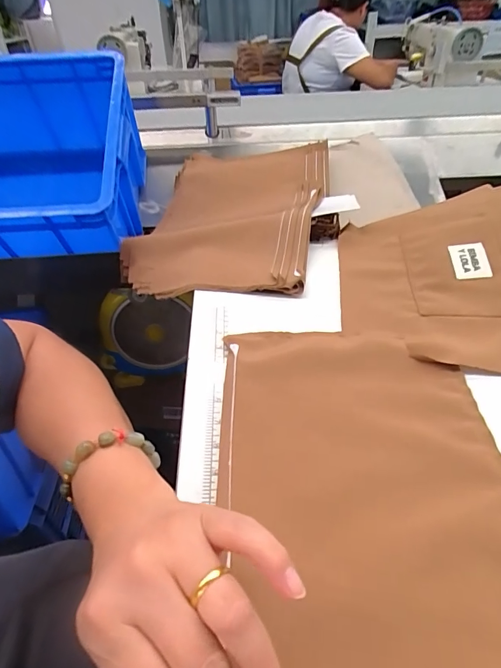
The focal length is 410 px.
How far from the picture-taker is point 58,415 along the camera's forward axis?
302mm

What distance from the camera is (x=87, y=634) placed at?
16.9cm

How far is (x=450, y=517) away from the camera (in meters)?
0.289

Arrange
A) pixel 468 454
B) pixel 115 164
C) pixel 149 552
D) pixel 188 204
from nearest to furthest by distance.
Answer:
pixel 149 552
pixel 468 454
pixel 115 164
pixel 188 204

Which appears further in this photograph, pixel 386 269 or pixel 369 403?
pixel 386 269

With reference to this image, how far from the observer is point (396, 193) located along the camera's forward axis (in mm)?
833

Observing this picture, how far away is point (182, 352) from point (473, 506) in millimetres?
678

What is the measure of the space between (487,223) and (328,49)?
1.564 meters

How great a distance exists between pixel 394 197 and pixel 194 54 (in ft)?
3.722

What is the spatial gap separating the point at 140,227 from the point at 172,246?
153 millimetres

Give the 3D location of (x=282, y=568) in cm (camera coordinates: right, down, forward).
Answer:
(1.4, 10.1, 17.5)

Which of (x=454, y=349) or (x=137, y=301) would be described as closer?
(x=454, y=349)

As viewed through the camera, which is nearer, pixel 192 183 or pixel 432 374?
pixel 432 374

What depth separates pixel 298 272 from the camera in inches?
20.84

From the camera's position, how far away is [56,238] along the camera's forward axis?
0.597 metres

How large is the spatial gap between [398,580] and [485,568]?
0.195 feet

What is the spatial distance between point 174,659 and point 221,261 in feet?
1.514

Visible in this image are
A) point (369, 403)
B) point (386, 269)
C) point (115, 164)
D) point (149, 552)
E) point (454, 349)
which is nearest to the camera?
point (149, 552)

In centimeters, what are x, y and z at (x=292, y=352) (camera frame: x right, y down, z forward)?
(4.4, 1.9, 42.7)

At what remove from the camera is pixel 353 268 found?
553 millimetres

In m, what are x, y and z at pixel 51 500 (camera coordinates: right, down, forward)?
(-0.347, 0.291, 0.710)

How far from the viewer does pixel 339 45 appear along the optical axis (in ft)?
5.506

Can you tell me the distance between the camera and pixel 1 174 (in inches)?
32.73
